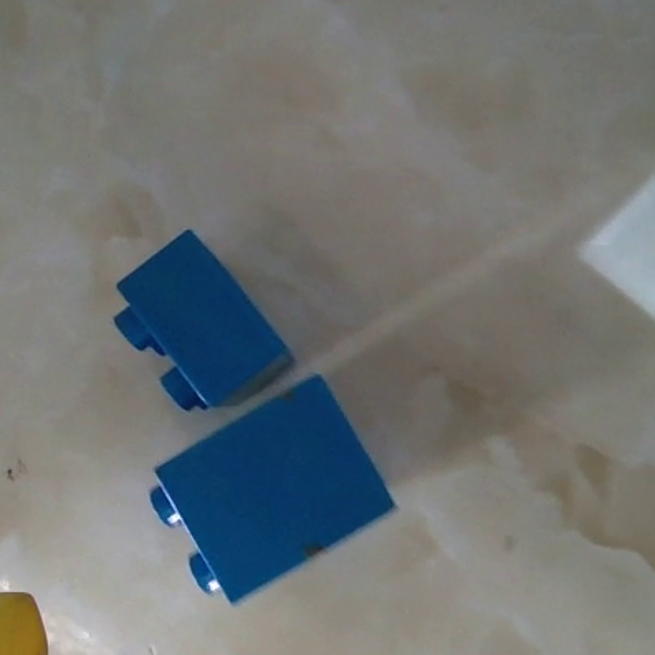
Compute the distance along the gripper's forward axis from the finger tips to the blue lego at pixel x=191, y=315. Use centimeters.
5.4 cm

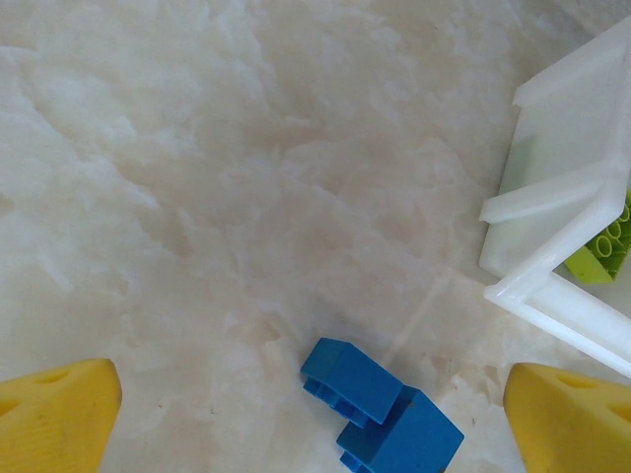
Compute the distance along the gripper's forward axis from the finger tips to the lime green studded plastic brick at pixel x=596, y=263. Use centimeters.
12.9 cm

